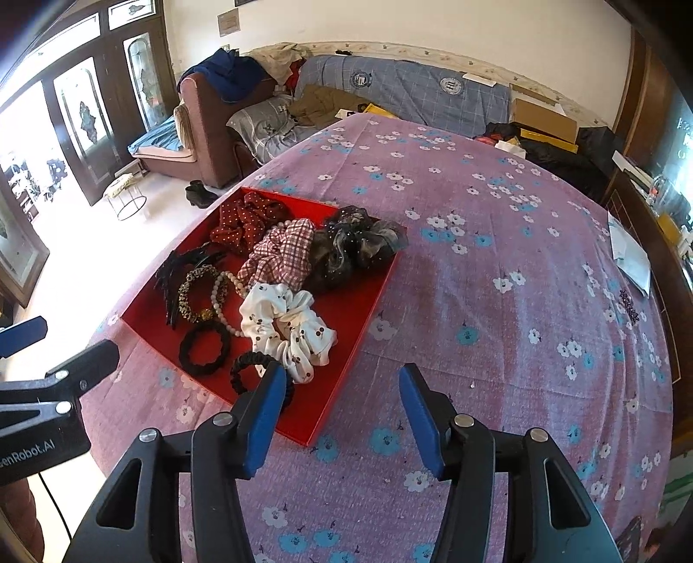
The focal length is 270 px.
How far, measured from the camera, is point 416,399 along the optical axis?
0.297 feet

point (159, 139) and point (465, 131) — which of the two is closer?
point (465, 131)

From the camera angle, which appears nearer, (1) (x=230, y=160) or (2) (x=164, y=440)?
(2) (x=164, y=440)

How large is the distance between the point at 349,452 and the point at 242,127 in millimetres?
1743

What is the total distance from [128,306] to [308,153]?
1.298 feet

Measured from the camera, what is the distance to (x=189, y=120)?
4.049 feet

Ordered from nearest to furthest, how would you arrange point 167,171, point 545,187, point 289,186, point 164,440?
point 164,440 → point 289,186 → point 545,187 → point 167,171

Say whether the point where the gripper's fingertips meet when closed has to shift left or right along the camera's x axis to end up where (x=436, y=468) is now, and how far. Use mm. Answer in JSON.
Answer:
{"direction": "right", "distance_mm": 27}

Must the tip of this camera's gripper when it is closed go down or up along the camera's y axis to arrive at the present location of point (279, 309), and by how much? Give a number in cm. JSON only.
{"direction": "up", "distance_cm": 2.8}

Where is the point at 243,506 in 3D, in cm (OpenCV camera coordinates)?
(-7.8, 16.4, 15.2)

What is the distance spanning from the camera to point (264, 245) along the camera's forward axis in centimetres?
26.0

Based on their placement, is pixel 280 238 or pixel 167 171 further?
pixel 167 171

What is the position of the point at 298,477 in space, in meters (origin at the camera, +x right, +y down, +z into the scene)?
(-0.034, 0.139, 0.171)

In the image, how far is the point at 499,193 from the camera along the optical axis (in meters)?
0.395

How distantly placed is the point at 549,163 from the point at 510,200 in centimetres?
89.4

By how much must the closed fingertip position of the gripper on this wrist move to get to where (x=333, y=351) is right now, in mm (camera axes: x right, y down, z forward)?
(-9, 10, 102)

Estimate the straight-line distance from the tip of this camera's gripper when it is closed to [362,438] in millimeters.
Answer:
98

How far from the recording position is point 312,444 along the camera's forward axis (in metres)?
0.187

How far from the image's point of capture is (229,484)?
51mm

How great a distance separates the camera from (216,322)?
239 millimetres

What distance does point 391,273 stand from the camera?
28.5 cm

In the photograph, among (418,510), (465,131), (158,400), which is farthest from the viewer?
(465,131)

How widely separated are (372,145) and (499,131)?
104.8 cm

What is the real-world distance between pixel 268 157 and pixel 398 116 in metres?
0.808

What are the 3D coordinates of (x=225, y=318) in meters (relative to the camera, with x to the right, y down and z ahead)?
(-0.114, 0.020, 0.243)

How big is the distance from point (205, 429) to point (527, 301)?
333 millimetres

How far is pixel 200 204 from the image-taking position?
5.209 feet
